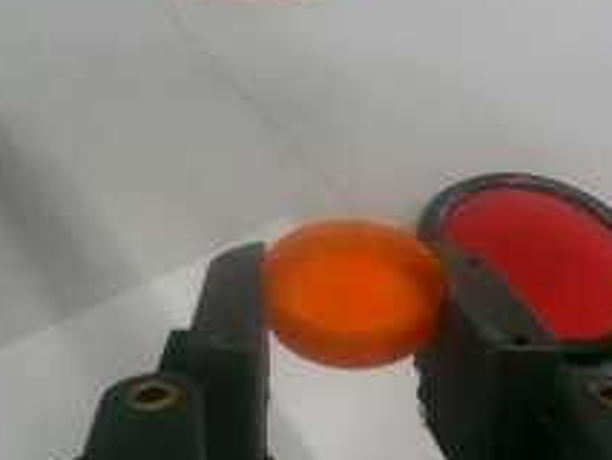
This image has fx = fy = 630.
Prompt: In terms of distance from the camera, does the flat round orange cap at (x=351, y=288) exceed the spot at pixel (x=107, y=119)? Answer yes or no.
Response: no

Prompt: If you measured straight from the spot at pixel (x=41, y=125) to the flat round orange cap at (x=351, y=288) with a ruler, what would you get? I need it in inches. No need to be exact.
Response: 7 inches

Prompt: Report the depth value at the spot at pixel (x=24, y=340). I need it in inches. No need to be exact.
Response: 6 inches

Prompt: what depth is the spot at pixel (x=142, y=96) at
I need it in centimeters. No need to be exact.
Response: 23 centimeters

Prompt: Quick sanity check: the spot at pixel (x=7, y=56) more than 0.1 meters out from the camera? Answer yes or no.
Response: yes

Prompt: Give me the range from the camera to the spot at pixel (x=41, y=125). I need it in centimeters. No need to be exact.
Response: 21 centimeters

